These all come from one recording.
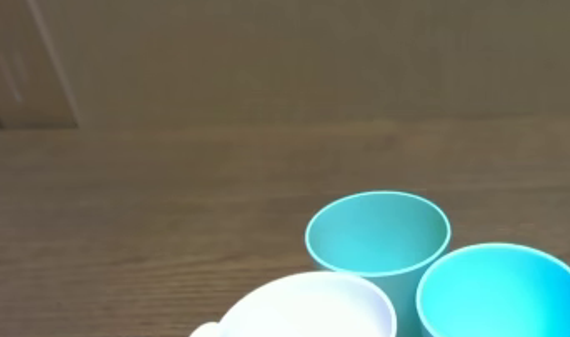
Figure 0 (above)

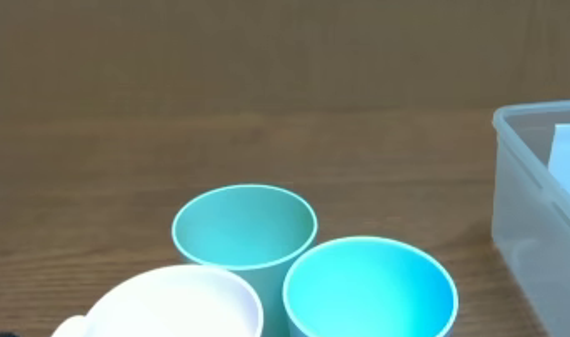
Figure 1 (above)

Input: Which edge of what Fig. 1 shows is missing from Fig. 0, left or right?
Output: Right
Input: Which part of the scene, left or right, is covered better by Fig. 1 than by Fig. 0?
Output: Right
